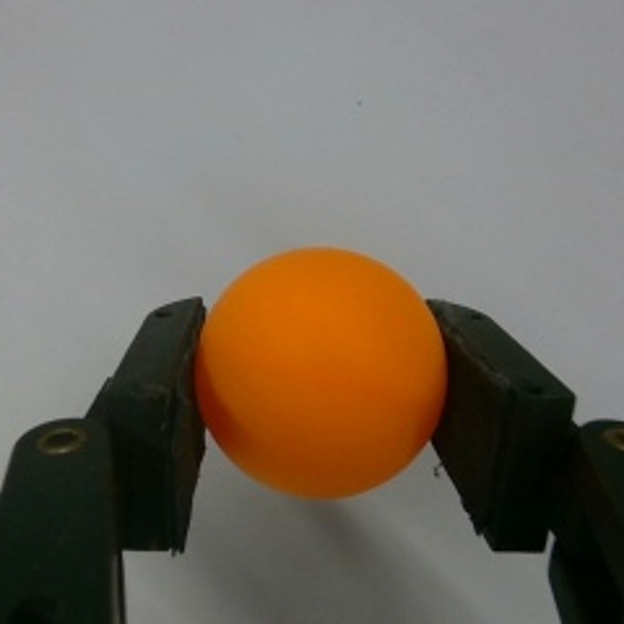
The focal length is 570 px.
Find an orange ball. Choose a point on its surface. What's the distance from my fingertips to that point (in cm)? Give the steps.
Where the fingertips would meet: pixel (311, 344), depth ≈ 11.2 cm
Orange ball: pixel (318, 357), depth ≈ 6.7 cm
Forward = object depth − fingertip depth = 6.7 − 11.2 = -4.5 cm
Right of the fingertips ≈ -0.3 cm
Down from the fingertips ≈ -0.1 cm
Total distance = √(forward² + right² + down²) = √((-4.5)² + (-0.3)² + (-0.1)²) = 4.5 cm
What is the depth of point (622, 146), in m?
0.188
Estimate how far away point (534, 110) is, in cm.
19.5
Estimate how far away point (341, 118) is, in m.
0.192
